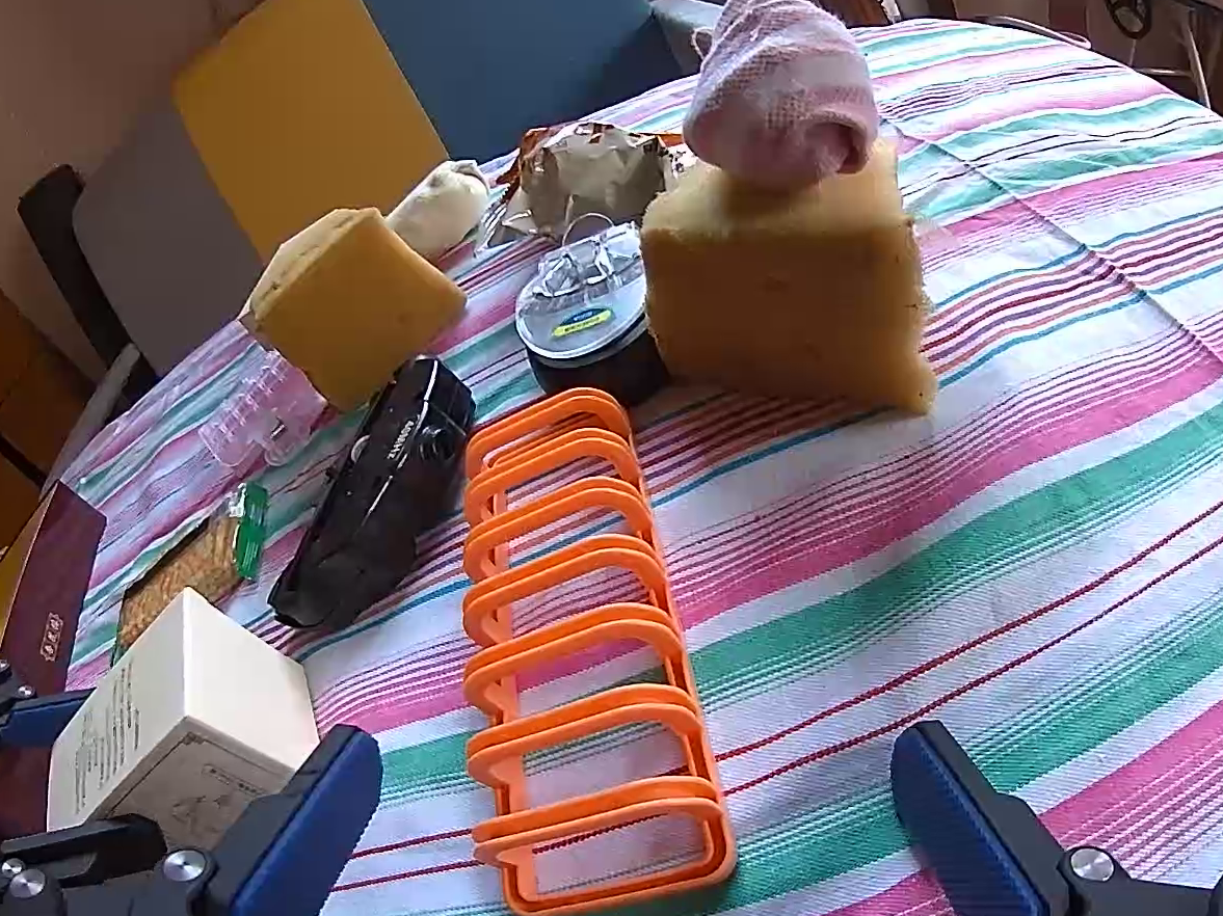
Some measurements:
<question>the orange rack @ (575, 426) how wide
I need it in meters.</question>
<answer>Just about 0.048 m.</answer>
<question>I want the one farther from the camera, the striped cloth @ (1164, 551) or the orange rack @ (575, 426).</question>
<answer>Probably the orange rack.</answer>
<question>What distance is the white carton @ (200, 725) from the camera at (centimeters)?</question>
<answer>The white carton @ (200, 725) sits about 12.1 cm away.</answer>
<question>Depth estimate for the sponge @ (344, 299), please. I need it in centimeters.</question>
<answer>I'd say 23.4 cm.</answer>
